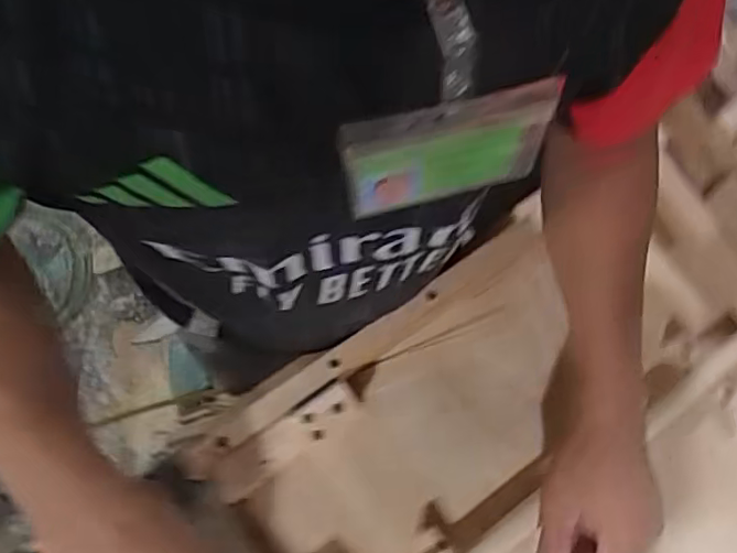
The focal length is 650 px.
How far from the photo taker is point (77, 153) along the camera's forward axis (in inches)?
10.87

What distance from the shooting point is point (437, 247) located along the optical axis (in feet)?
1.481

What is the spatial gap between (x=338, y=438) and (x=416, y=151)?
35.5cm

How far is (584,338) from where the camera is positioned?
1.590 feet

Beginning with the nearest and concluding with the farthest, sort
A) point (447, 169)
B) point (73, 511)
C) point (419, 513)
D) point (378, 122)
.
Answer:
point (378, 122) < point (447, 169) < point (73, 511) < point (419, 513)

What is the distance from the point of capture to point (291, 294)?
0.453 meters

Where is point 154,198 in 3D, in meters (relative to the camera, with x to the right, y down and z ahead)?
(-0.097, -0.035, 0.302)

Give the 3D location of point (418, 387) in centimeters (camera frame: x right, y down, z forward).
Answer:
(4.7, 10.4, 60.3)

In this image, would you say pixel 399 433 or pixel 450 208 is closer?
pixel 450 208

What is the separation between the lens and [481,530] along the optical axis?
20.62 inches

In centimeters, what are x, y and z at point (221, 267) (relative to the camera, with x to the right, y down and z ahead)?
(-9.5, -0.6, 42.6)

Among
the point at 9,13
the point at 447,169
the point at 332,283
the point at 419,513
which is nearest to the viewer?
the point at 9,13

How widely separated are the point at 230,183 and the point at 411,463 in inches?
14.56

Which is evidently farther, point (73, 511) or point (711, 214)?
point (711, 214)

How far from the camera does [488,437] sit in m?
0.587

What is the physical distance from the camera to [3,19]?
234mm

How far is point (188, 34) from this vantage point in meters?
0.237

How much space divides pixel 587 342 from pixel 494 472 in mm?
168

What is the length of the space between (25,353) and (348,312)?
0.219 metres

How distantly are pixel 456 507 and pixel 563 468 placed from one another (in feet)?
0.420

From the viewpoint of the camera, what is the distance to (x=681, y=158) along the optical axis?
61.7 cm

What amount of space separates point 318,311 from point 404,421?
169 millimetres

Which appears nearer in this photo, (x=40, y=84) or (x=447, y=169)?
(x=40, y=84)
